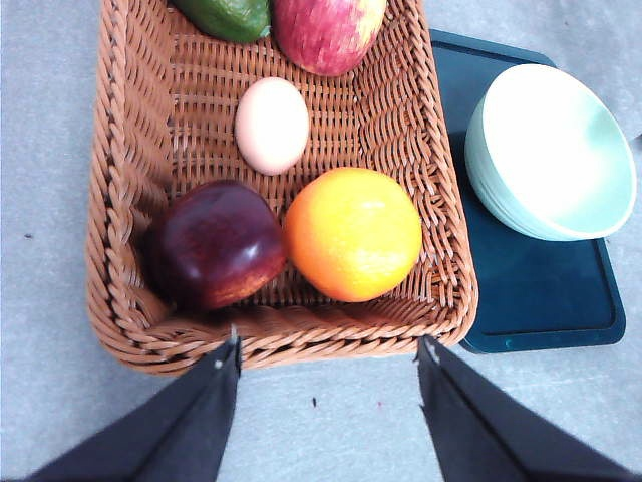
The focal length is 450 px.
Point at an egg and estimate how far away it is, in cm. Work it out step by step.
Location: (272, 126)
Edge pixels: (272, 77), (272, 175)
Span in the image = 175 - 77 = 98 px
Actual span ≈ 5.8 cm
Depth = focal length * actual span / span in the image = 450 * 5.8 / 98 = 26.6 cm
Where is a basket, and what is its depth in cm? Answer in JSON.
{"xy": [119, 191], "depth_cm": 20.6}
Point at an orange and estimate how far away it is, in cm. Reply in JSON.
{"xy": [353, 234], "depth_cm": 23.6}
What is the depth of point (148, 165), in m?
0.243
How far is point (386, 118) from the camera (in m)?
0.316
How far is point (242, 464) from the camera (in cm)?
25.1
